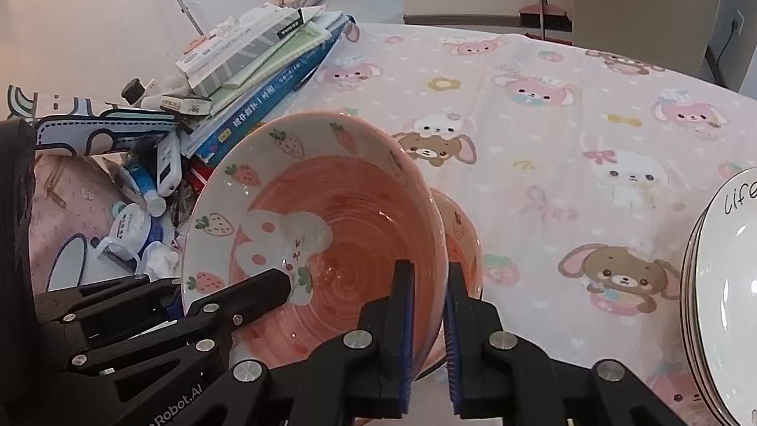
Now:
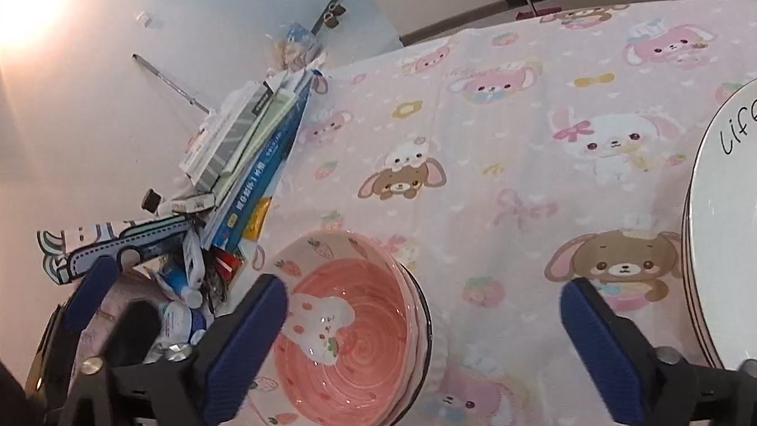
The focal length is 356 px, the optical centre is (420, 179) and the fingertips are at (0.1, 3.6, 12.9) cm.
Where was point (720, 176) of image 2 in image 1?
[719, 229]
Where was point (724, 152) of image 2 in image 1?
[724, 212]
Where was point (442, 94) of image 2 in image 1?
[485, 83]
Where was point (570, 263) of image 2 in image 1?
[582, 264]
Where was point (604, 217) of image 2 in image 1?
[615, 234]
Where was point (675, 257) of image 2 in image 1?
[666, 283]
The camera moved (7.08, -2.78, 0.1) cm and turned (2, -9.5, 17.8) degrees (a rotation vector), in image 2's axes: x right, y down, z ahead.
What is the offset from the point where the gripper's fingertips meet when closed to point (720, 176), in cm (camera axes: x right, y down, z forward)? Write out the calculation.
Match in image 1: (719, 229)
Lens distortion: too large to triangulate
Depth ≈ 13.9 cm
Right of the camera ≈ 16.0 cm
Down from the camera ≈ -0.2 cm
From the fingertips = (right, down, depth) − fingertips = (16.0, -0.2, 13.9) − (0.1, 3.6, 12.9) = (15.9, -3.8, 1.0) cm
If I closed now, would that point be between the fingertips? no
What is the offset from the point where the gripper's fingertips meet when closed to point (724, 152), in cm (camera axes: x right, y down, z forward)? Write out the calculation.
Match in image 1: (724, 212)
Lens distortion: too large to triangulate
Depth ≈ 14.2 cm
Right of the camera ≈ 16.8 cm
Down from the camera ≈ -1.5 cm
From the fingertips = (right, down, depth) − fingertips = (16.8, -1.5, 14.2) − (0.1, 3.6, 12.9) = (16.7, -5.1, 1.3) cm
If I closed now, would that point be between the fingertips? no
